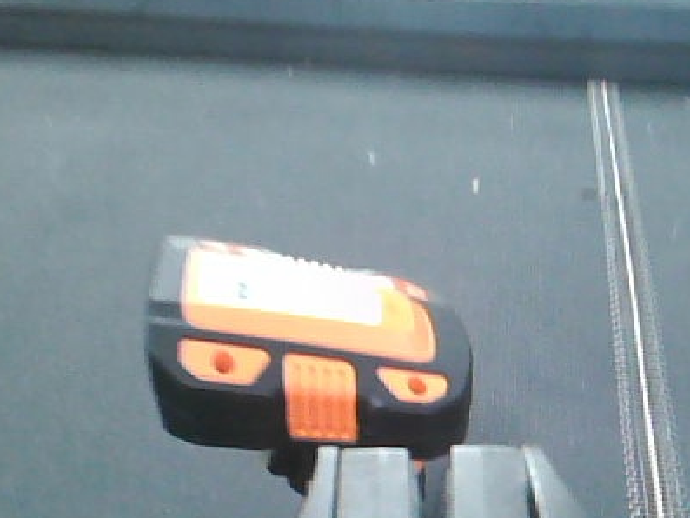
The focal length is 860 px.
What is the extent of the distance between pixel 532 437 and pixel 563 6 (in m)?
0.482

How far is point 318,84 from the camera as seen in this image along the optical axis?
0.827 metres

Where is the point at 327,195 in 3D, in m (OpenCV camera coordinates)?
(-0.013, -0.048, 0.659)

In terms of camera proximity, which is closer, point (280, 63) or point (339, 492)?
point (339, 492)

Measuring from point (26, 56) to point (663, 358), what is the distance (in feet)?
2.302

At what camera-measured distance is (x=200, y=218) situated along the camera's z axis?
638 mm

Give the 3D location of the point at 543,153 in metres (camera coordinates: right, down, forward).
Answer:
(0.163, -0.087, 0.701)

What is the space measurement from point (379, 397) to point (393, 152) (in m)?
0.479

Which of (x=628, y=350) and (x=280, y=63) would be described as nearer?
(x=628, y=350)

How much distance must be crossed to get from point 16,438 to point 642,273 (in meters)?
0.388

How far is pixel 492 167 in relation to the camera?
685 mm

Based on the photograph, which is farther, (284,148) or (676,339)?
(284,148)

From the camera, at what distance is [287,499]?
0.419 m

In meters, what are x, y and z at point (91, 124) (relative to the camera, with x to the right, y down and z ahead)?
(-0.218, -0.116, 0.774)

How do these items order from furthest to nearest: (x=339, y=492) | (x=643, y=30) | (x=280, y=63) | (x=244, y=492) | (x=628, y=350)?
1. (x=280, y=63)
2. (x=643, y=30)
3. (x=628, y=350)
4. (x=244, y=492)
5. (x=339, y=492)

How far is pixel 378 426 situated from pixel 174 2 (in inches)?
27.39

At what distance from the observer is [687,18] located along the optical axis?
76.5 cm

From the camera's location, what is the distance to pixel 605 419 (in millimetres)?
452

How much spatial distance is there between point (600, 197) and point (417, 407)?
43.3cm

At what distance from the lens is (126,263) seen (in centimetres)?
59.4

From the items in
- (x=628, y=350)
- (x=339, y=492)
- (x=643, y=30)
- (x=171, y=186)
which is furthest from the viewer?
(x=643, y=30)

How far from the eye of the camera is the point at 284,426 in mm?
253

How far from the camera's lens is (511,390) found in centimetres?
47.5
